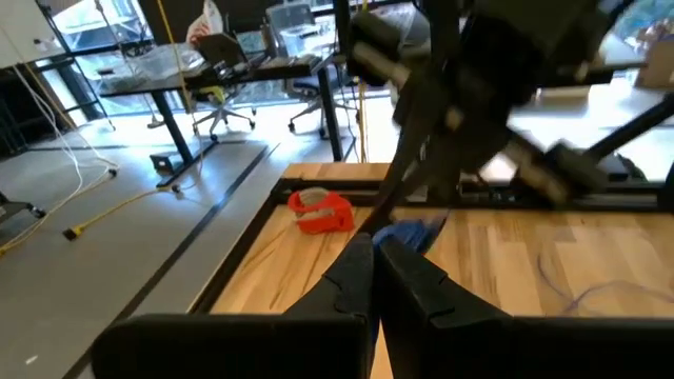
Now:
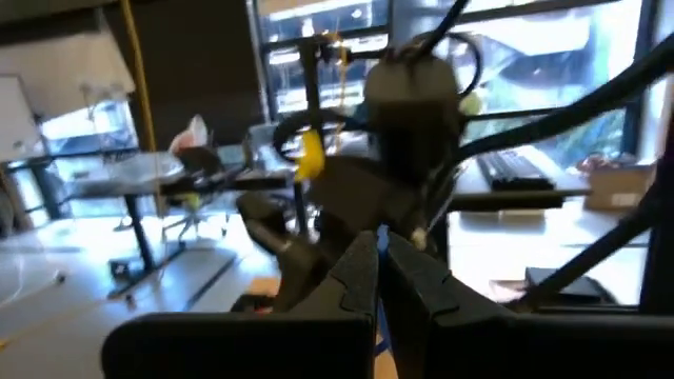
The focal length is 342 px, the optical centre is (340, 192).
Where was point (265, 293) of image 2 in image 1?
[301, 176]
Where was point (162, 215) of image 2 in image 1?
[191, 110]
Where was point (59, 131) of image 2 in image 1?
[71, 24]
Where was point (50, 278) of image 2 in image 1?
[102, 173]
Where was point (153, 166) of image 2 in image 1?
[174, 59]
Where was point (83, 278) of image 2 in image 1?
[132, 172]
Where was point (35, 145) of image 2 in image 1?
[53, 42]
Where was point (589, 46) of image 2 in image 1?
out of view
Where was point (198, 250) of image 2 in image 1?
[230, 142]
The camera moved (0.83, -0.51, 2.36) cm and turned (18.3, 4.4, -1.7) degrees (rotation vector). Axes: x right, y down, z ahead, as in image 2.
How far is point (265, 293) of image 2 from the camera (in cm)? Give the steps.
In image 1: (301, 176)
Lens distortion: small
Without the rotation = (301, 176) rotated by (-18.3, -4.4, 1.7) degrees = (271, 287)
Parallax in x = 271 - 265 = 6 px, too small to triangulate
Depth ≈ 78.6 cm
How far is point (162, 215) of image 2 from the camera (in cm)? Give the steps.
In image 1: (191, 110)
Lens distortion: small
Without the rotation = (191, 110) rotated by (-18.3, -4.4, 1.7) degrees = (164, 215)
Parallax in x = 164 - 162 = 2 px, too small to triangulate
Depth ≈ 357.4 cm
